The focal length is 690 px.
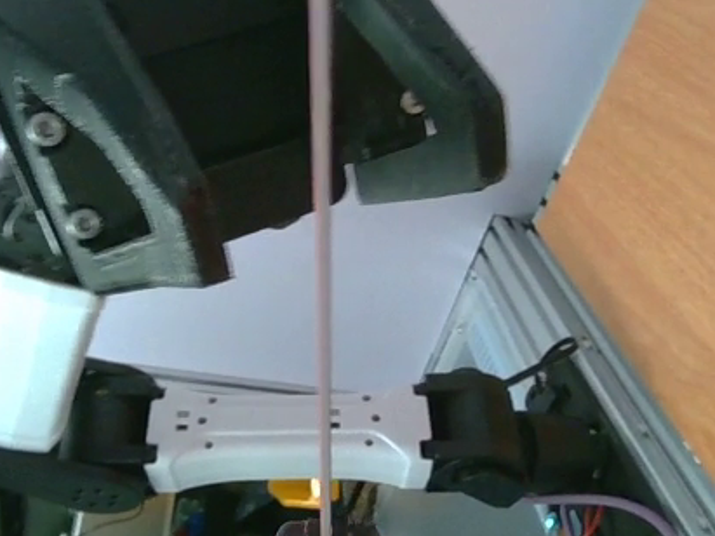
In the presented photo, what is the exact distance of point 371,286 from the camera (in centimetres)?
81.0

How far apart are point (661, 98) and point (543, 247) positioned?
0.190 m

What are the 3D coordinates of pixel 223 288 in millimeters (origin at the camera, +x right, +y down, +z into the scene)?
(-154, 24, 782)

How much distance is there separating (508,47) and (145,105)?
2.042 feet

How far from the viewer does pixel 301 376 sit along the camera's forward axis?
87.6 centimetres

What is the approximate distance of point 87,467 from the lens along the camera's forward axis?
42.1 cm

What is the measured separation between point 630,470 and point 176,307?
514 mm

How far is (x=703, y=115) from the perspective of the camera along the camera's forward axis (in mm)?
496

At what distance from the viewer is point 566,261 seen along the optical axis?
63.3cm

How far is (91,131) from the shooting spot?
0.362 feet

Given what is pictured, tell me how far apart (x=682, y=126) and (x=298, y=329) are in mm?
477

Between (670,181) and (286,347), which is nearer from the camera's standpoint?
(670,181)

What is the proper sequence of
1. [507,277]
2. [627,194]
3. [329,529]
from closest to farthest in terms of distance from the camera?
[329,529]
[627,194]
[507,277]

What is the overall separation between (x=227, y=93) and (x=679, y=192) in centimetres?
43.4

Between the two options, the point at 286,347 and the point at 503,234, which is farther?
the point at 286,347

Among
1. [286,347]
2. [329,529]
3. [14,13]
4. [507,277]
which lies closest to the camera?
[329,529]

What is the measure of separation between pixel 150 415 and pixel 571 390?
0.337 metres

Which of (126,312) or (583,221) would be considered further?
(126,312)

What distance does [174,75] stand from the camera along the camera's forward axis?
15.5 cm

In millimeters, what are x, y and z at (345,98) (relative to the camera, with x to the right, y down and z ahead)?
(-3, -38, 158)

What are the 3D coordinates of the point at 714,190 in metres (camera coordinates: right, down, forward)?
(0.239, -0.051, 0.473)

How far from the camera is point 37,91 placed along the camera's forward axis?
12.6 cm

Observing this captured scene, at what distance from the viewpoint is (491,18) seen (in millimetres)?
653
